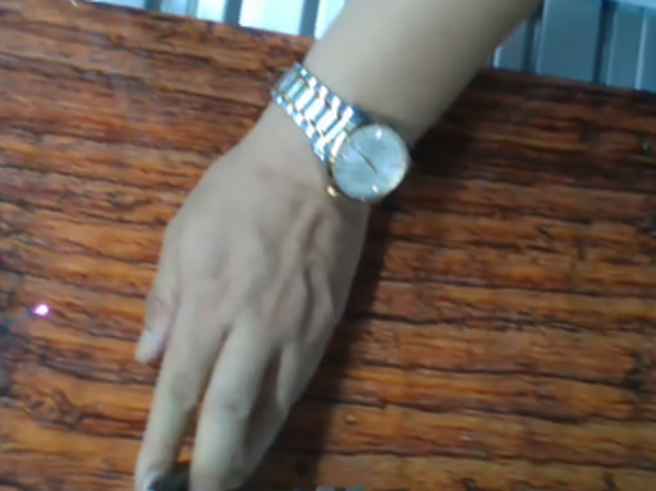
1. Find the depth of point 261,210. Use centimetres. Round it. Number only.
37
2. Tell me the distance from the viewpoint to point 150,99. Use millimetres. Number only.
438
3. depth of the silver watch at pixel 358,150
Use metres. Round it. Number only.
0.37
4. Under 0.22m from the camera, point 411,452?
Nope.
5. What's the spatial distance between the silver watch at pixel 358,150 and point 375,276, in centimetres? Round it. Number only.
9
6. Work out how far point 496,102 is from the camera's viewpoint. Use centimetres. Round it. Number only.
46
